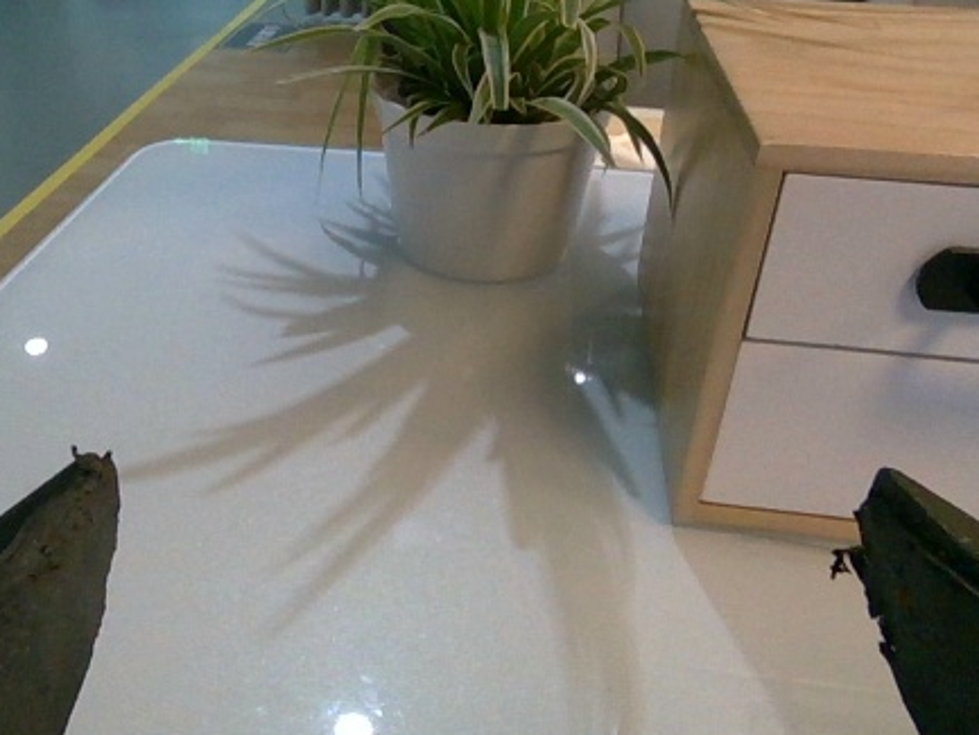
[request] Is the drawer near [853, 256] within a radius of 60 cm around the gripper fingertips? True or false?
[reply] True
